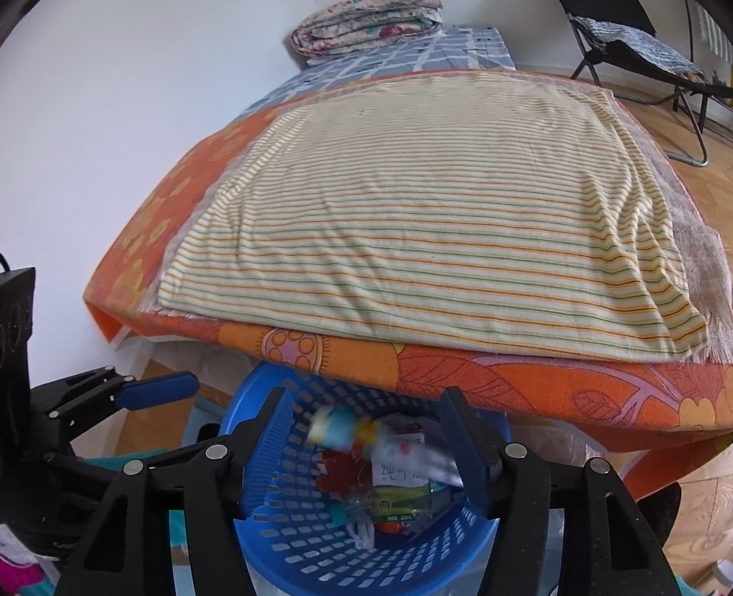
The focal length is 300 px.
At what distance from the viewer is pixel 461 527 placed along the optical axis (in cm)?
20.6

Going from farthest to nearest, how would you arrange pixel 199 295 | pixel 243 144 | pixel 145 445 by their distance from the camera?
pixel 145 445, pixel 243 144, pixel 199 295

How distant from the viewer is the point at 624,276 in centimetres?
14.8

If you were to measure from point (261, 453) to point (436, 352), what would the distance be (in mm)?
123

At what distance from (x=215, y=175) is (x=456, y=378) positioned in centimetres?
54.4

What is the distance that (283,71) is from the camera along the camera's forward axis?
1131 millimetres

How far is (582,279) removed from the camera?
0.534 feet

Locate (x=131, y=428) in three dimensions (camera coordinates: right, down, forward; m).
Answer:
(-0.707, 0.377, 0.639)

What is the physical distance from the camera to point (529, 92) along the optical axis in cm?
32.3

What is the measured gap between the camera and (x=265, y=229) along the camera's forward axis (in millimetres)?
285

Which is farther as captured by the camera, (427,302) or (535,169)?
(535,169)

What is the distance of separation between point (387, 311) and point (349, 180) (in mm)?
159

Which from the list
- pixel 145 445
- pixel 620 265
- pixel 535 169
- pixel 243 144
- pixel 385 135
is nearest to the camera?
pixel 620 265

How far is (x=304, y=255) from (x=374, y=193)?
8.4 cm

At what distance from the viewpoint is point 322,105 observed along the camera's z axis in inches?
18.48

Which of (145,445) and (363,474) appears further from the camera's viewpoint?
(145,445)

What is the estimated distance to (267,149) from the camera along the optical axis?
1.366ft

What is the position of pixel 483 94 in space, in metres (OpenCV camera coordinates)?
(0.166, -0.295, 0.339)

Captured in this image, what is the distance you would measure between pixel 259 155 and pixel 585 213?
0.437 metres

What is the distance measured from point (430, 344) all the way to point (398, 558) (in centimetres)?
25.2

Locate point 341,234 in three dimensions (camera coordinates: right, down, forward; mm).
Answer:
(-21, -53, 246)

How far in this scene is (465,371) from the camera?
0.163 meters

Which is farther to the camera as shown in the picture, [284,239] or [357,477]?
[357,477]
